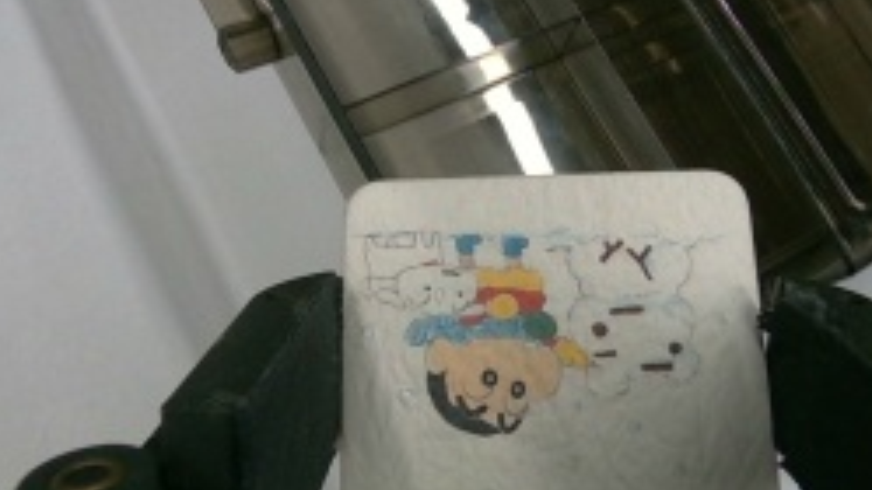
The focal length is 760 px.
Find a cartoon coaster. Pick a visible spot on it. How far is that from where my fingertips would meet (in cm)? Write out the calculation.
Where the fingertips would meet: pixel (549, 323), depth ≈ 11.2 cm
Cartoon coaster: pixel (558, 477), depth ≈ 8.9 cm
Forward = object depth − fingertip depth = 8.9 − 11.2 = -2.3 cm
Right of the fingertips ≈ -0.1 cm
Down from the fingertips ≈ 1.7 cm
Straight-line distance = √(forward² + right² + down²) = √((-2.3)² + (-0.1)² + 1.7²) = 2.9 cm
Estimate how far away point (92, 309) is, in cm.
21.0
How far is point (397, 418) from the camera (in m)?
0.090
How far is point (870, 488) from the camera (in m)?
0.075
